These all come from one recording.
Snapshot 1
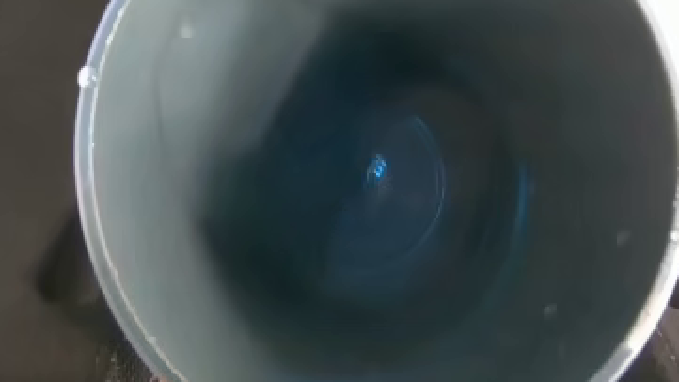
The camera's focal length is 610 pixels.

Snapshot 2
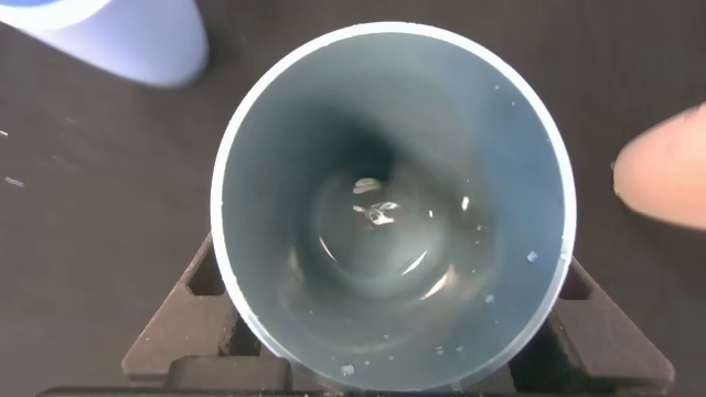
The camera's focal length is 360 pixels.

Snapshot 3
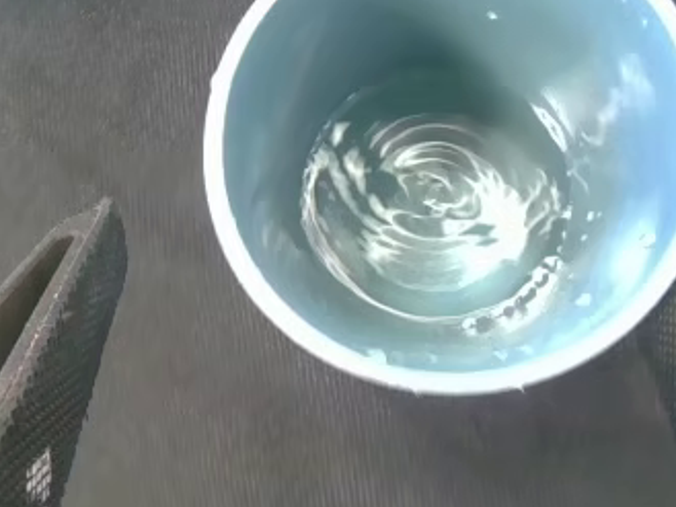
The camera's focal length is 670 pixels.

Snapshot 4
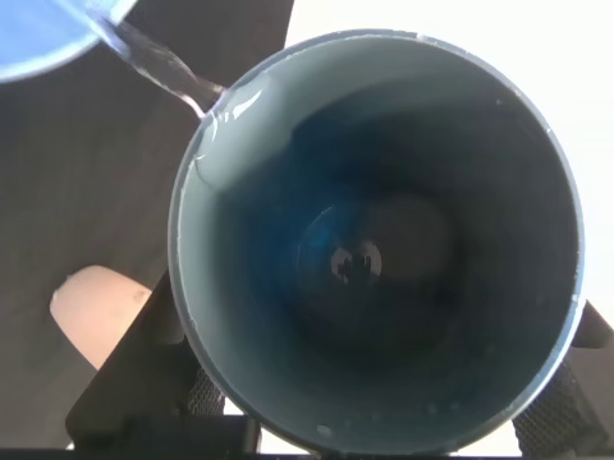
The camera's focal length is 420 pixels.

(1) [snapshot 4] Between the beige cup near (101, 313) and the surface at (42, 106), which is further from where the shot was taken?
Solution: beige cup near (101, 313)
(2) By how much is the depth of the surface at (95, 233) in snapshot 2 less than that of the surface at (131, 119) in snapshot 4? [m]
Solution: 0.057
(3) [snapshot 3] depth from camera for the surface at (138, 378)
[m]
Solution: 0.200
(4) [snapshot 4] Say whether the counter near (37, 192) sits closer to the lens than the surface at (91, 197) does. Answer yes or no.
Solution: Yes
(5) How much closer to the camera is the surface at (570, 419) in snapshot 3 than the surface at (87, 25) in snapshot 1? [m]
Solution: 0.069
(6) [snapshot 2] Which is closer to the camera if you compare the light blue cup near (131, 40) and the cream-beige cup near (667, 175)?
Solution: light blue cup
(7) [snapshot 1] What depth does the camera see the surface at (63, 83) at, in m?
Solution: 0.261
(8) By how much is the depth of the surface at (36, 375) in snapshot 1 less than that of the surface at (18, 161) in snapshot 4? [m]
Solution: 0.158
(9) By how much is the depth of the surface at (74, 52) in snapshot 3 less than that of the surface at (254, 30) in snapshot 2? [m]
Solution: 0.035
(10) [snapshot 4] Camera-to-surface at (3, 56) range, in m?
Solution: 0.089
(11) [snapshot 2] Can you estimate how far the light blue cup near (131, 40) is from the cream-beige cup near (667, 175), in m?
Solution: 0.285
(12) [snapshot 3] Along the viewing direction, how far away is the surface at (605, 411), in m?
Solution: 0.190
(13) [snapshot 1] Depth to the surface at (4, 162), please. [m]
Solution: 0.255
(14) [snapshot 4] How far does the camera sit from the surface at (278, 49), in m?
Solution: 0.405
